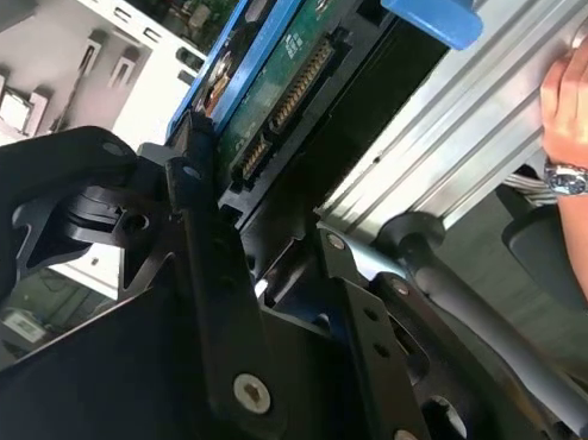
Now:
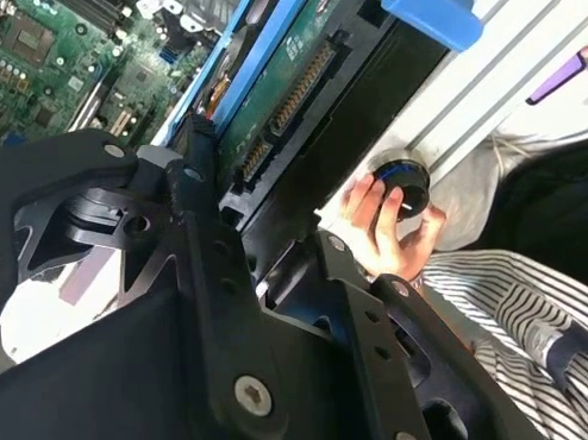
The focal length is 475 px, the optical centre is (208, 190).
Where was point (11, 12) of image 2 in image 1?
out of view
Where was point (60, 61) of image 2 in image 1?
out of view
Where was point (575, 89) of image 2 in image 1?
out of view
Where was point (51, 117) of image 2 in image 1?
out of view
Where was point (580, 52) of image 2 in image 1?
out of view
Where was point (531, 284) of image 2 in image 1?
out of view
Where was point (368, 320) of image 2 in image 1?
on the gripper
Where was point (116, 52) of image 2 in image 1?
out of view
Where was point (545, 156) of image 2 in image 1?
out of view
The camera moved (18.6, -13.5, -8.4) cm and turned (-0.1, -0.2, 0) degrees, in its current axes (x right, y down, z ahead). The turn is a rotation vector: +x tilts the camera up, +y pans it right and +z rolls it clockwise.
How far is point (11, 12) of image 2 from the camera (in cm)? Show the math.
In image 1: out of view, so can't triangulate
Depth by eye ≈ 44.2 cm
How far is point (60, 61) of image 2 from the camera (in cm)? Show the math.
In image 1: out of view, so can't triangulate
Depth by eye ≈ 46.3 cm
